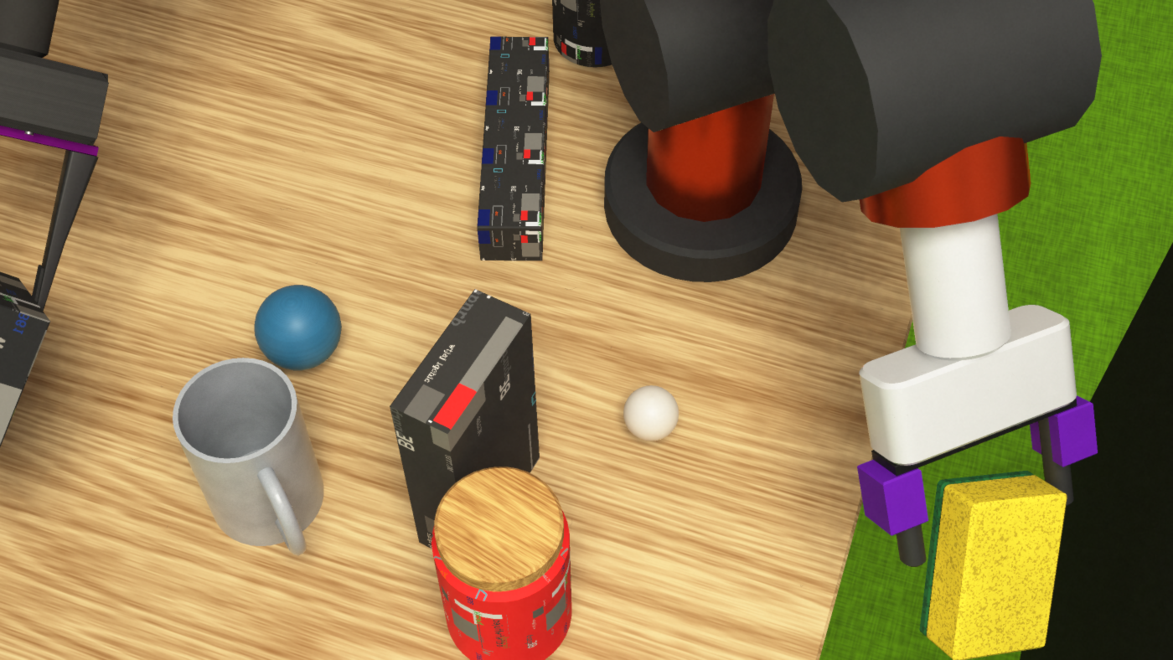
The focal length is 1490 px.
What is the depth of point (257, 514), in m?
0.891
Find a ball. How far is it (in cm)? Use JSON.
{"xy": [651, 413], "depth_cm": 94.0}
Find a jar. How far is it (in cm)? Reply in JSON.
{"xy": [503, 565], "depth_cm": 78.2}
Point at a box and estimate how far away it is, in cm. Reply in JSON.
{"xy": [467, 404], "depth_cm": 79.2}
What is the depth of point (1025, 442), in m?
1.816
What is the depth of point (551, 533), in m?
0.793
